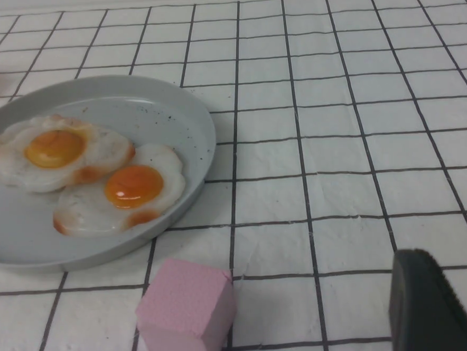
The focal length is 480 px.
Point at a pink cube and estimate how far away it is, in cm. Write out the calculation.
Position in the image: (186, 310)
Opposite edges: (139, 304), (235, 304)
Size in pixels = 235 - 139 = 96 px
Real size: about 4.8 cm
Depth = focal length * real size / size in pixels = 480 * 4.8 / 96 = 24.0 cm
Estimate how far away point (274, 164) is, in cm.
33.6
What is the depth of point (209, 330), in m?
0.22
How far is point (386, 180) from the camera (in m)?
0.32
